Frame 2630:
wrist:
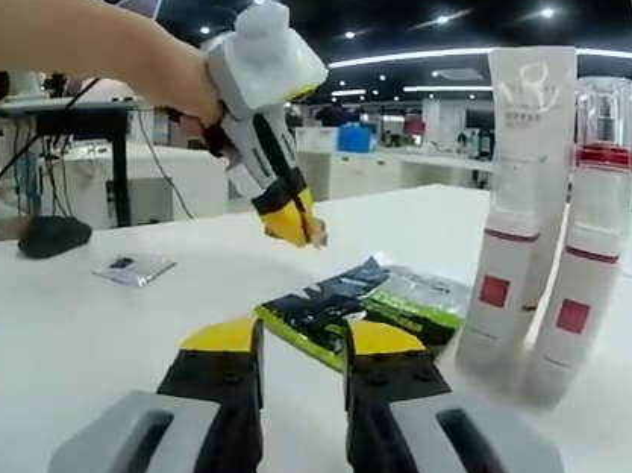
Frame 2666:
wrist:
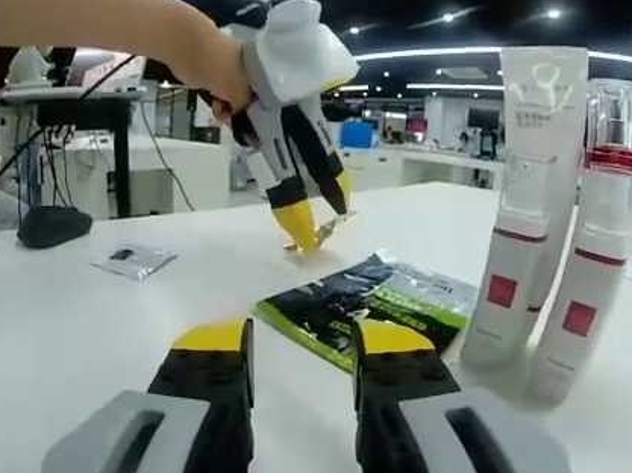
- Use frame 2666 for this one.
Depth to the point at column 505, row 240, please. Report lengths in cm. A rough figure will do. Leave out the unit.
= 14
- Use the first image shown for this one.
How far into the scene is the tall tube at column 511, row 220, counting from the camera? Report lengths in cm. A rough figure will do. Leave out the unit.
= 14
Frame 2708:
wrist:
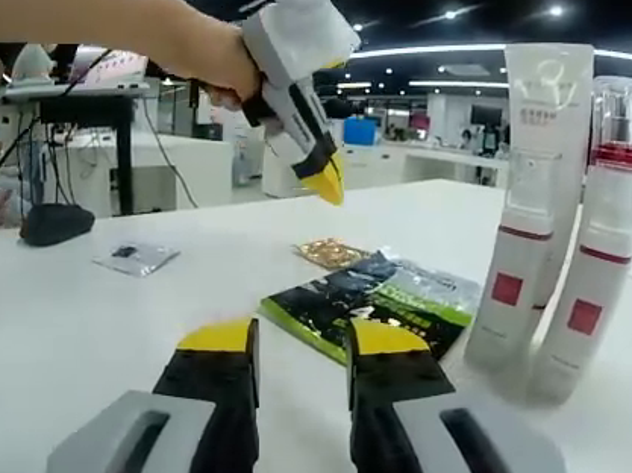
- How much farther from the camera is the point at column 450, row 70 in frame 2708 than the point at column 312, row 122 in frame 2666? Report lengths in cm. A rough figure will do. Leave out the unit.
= 430
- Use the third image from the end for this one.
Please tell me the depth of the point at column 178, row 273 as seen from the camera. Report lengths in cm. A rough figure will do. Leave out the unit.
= 28
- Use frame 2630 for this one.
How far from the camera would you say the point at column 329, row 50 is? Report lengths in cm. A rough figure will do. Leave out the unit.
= 482
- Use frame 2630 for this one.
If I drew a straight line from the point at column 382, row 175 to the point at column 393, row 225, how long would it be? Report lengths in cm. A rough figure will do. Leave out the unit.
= 226
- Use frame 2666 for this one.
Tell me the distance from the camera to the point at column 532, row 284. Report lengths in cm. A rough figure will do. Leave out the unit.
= 14
